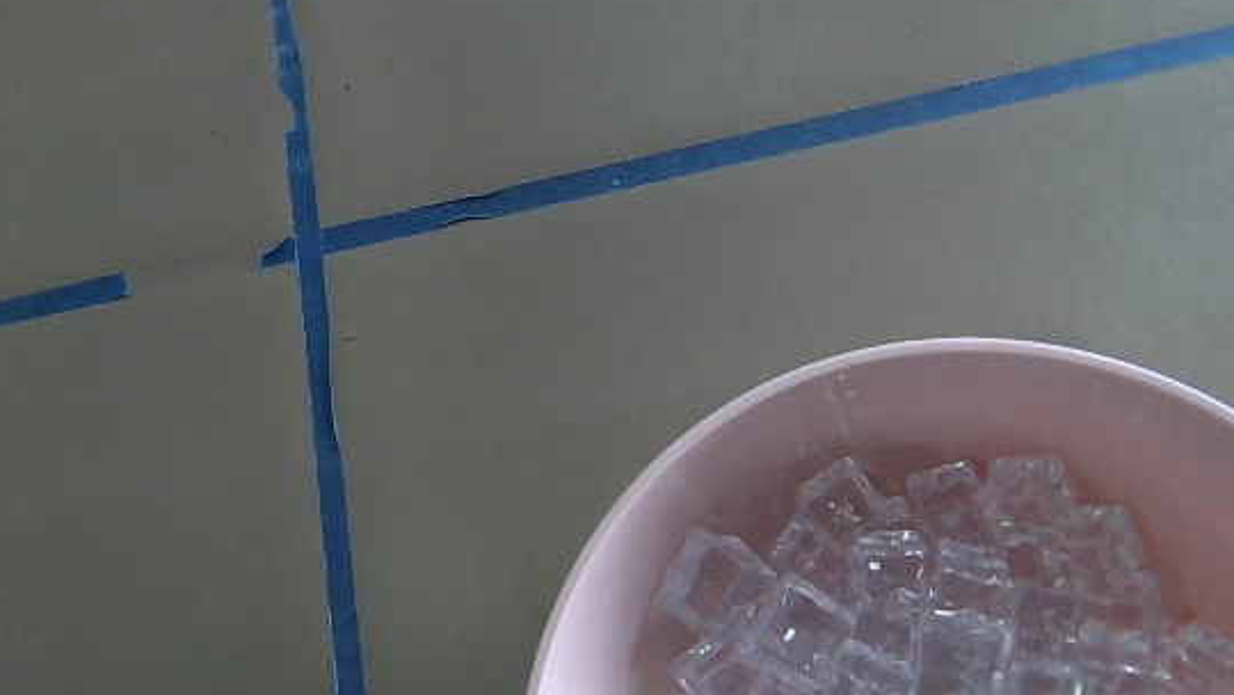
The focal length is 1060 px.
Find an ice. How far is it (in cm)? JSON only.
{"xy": [716, 581], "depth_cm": 29.5}
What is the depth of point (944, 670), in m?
0.278
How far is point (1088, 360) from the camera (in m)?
0.235
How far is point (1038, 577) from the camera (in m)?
0.285
